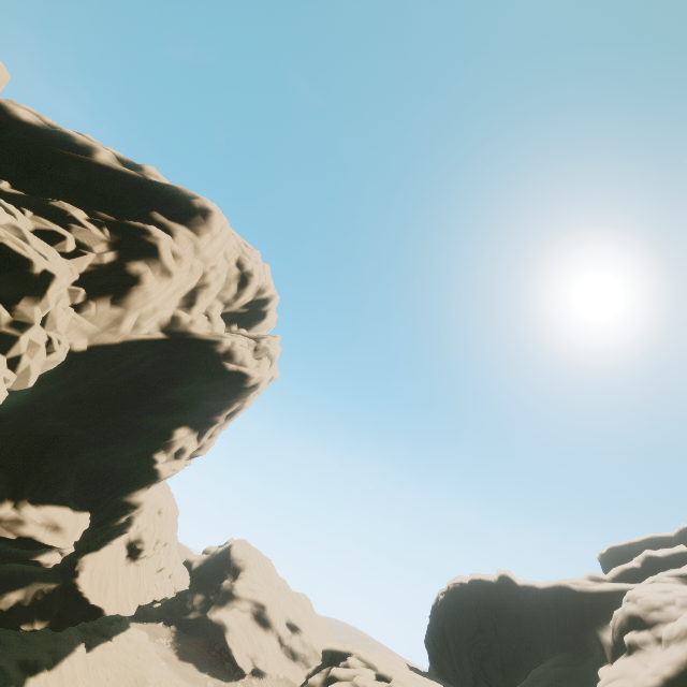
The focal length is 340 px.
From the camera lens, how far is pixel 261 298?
37656mm

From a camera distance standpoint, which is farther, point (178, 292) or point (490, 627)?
point (490, 627)

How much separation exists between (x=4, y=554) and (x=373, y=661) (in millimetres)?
32992

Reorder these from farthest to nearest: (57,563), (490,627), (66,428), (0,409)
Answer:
(490,627) > (57,563) > (66,428) > (0,409)

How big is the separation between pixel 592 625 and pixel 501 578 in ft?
32.7

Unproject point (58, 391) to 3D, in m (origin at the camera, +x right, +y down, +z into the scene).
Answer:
(-20.63, 3.46, 24.86)

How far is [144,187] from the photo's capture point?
2453 cm

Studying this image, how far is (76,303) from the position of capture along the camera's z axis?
807 inches

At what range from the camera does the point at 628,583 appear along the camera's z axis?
36.5 metres

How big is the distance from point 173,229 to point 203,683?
3045 inches

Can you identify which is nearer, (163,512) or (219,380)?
(219,380)

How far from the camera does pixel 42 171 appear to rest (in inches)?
832

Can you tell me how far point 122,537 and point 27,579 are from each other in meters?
8.12

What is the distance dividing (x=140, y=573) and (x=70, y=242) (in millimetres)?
36484

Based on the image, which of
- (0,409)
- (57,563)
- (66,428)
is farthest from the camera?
(57,563)

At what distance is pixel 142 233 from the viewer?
2266cm

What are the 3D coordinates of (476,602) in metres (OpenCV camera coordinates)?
(16.68, 32.62, 43.22)

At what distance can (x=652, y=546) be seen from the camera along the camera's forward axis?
4538 centimetres

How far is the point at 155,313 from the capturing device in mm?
25719

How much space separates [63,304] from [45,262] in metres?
5.87

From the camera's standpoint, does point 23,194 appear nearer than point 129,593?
Yes

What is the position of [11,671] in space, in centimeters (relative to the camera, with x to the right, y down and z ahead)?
(-2589, 2555, 2677)

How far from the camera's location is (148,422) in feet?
102
